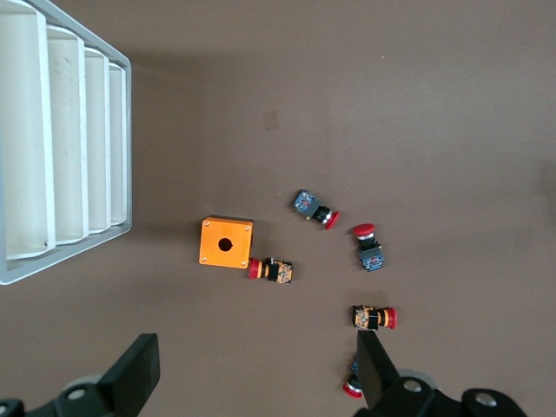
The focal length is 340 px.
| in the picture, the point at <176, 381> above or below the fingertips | below |
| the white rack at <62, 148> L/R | left |
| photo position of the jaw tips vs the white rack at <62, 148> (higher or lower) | lower |
